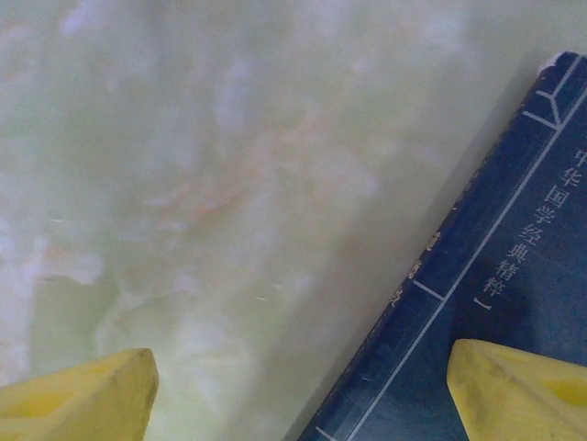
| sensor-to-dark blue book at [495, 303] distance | 89 mm |
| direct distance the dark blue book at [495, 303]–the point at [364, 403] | 43 mm |
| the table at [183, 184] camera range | 105 mm |
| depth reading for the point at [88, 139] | 108 mm |
